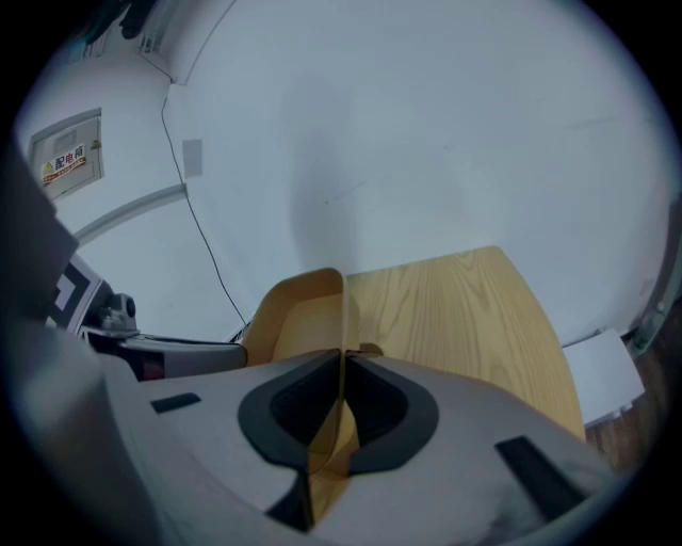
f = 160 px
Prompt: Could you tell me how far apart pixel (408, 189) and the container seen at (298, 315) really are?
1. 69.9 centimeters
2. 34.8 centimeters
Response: 2. 34.8 centimeters

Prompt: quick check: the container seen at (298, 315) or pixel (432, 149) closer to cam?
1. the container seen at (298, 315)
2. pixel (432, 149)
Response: 1. the container seen at (298, 315)

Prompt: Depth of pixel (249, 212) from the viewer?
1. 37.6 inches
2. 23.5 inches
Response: 2. 23.5 inches

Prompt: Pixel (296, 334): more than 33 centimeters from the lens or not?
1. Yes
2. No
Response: 2. No

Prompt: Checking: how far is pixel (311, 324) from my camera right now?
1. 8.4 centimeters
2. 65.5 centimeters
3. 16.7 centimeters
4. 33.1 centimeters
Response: 3. 16.7 centimeters

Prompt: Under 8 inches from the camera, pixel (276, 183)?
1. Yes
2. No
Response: 2. No

